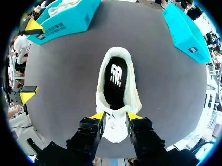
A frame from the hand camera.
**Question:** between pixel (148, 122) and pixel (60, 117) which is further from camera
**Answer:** pixel (60, 117)

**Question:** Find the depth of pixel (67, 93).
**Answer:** around 23.0 centimeters

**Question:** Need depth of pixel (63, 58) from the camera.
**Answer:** around 22.1 centimeters

